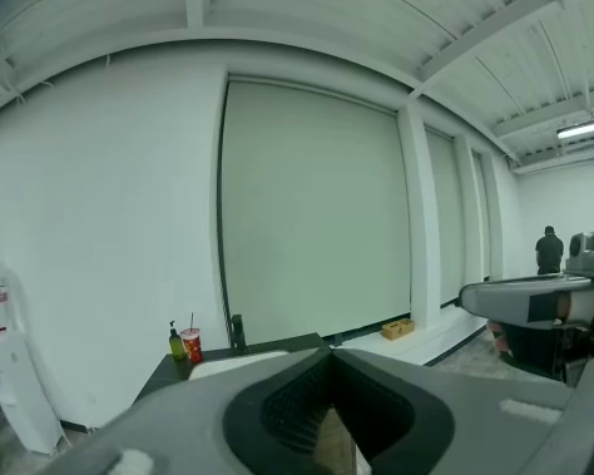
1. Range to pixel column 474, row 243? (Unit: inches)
63
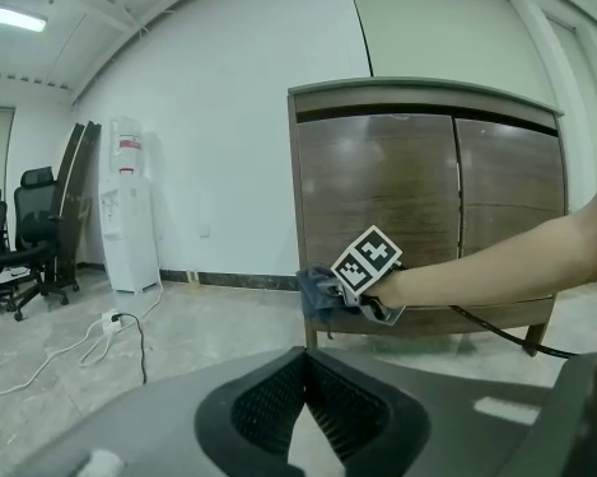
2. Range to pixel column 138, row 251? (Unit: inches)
43
